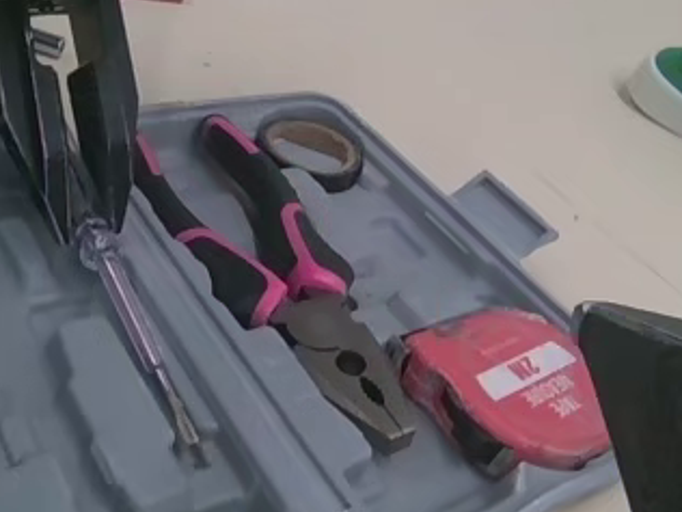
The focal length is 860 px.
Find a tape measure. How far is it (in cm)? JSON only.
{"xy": [499, 376], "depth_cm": 24.6}
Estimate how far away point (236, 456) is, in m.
0.213
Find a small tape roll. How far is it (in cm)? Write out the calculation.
Location: (318, 135)
Opposite edges: (266, 123), (359, 173)
Span in the image = √((359 − 266)² + (173 − 123)²) = 106 px
Physical span ≈ 4.4 cm
Distance = focal length × physical span / span in the image = 860 × 4.4 / 106 = 35.7 cm
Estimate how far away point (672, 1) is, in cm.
64.8
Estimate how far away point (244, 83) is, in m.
0.397
